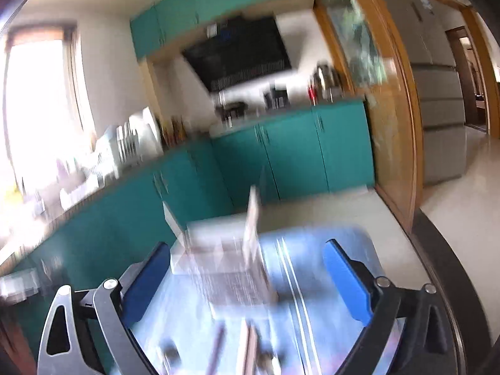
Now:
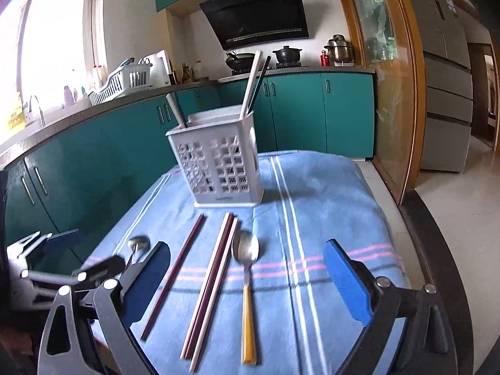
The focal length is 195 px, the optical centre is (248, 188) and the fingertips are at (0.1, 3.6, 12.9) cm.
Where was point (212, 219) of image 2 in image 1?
[232, 331]
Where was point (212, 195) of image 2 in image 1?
[227, 305]
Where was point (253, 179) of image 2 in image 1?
[265, 293]
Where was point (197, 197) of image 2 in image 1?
[213, 308]
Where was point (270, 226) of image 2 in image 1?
[287, 335]
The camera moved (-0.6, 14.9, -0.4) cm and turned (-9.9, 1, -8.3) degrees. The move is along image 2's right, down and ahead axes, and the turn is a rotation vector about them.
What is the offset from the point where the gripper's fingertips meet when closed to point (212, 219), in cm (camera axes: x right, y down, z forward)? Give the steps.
In image 1: (232, 331)
Lens distortion: too large to triangulate
Depth ≈ 34.0 cm
Right of the camera = (x − centre x) × depth ÷ focal length = (212 − 248) × 34.0 ÷ 195 = -6.3 cm
Down from the camera = (y − centre y) × depth ÷ focal length = (219 − 188) × 34.0 ÷ 195 = 5.4 cm
From the fingertips = (right, down, depth) − fingertips = (-6.3, 5.4, 34.0) − (0.1, 3.6, 12.9) = (-6.4, 1.8, 21.1) cm
Would closing now pinch that exact spot? no
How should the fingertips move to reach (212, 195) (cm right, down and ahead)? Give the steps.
In image 1: (227, 305)
Lens distortion: too large to triangulate
Depth ≈ 35.7 cm
Right of the camera = (x − centre x) × depth ÷ focal length = (212 − 248) × 35.7 ÷ 195 = -6.6 cm
Down from the camera = (y − centre y) × depth ÷ focal length = (195 − 188) × 35.7 ÷ 195 = 1.3 cm
From the fingertips = (right, down, depth) − fingertips = (-6.6, 1.3, 35.7) − (0.1, 3.6, 12.9) = (-6.7, -2.3, 22.8) cm
Would closing now pinch that exact spot? no
